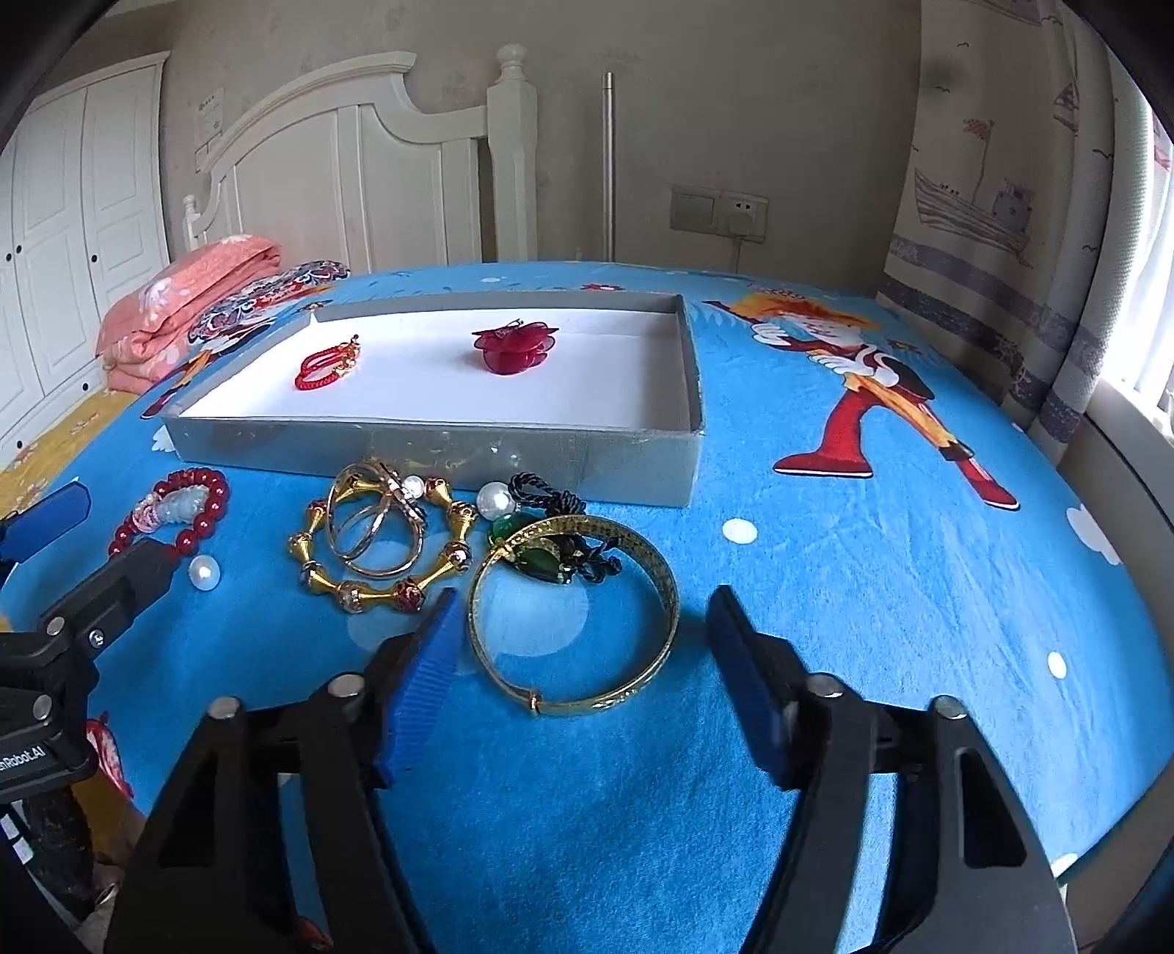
Input: If this photo were flipped upside down, would the dark red fabric flower brooch appear below the pearl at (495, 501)?
Output: yes
Input: A horizontal line sweeps up the photo from the bottom edge. Which of the pearl or the dark red fabric flower brooch does it touch first?
Output: the pearl
